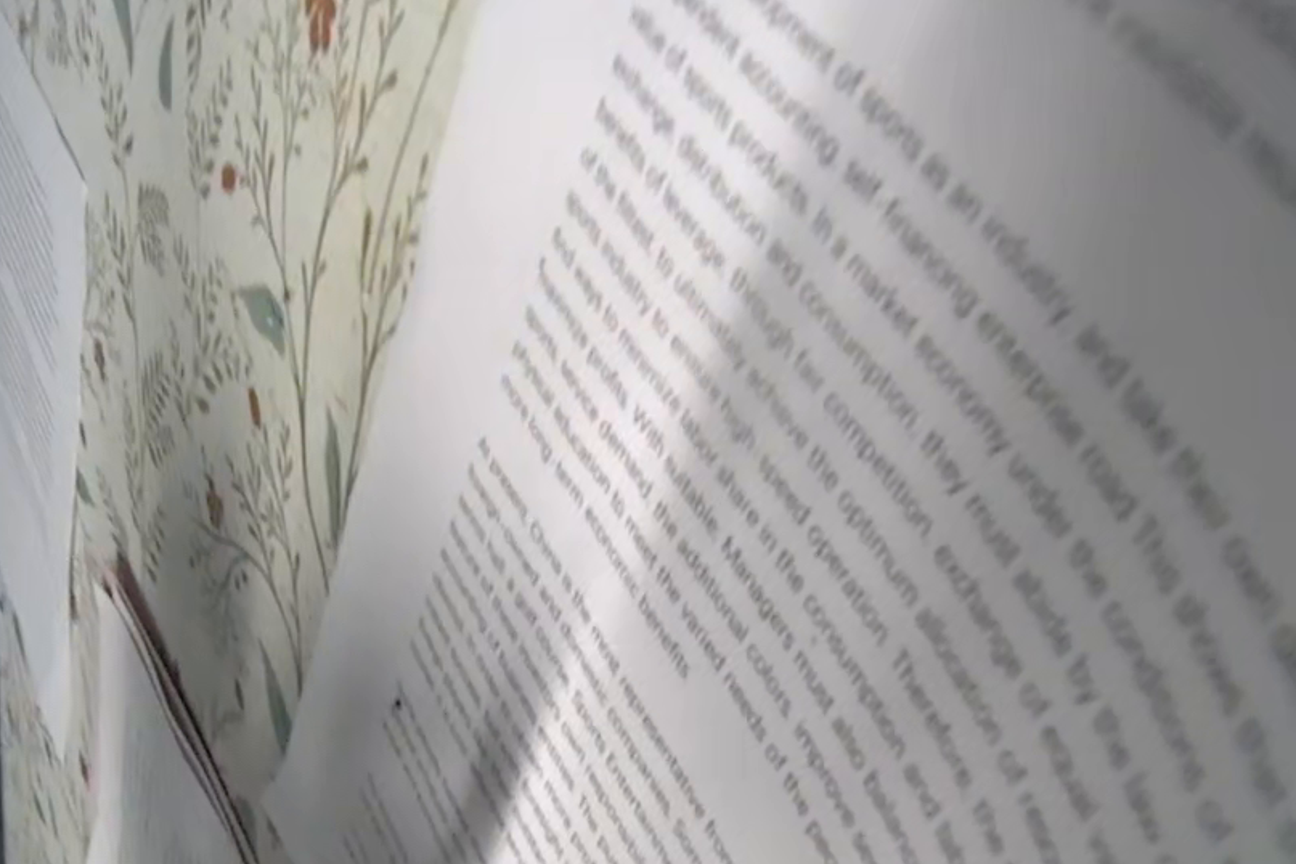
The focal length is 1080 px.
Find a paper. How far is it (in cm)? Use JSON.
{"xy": [24, 182], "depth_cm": 41.5}
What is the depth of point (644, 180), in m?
0.143
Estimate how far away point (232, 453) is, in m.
0.283
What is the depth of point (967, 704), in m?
0.115
